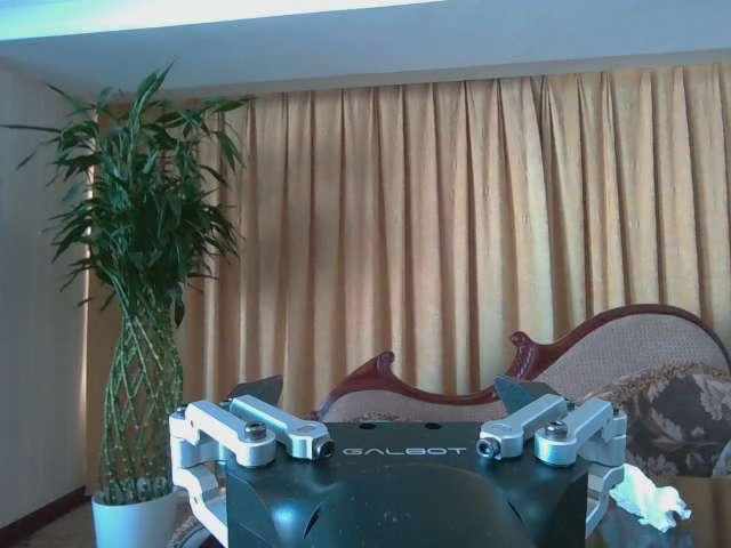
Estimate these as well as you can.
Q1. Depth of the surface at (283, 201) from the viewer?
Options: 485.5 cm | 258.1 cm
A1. 258.1 cm

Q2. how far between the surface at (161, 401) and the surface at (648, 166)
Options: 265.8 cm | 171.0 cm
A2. 265.8 cm

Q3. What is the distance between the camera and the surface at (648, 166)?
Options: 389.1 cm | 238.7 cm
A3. 238.7 cm

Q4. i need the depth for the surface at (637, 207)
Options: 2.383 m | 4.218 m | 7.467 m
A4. 2.383 m

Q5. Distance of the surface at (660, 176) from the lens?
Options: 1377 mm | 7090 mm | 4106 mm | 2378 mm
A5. 2378 mm

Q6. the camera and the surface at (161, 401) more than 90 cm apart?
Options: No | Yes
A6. Yes

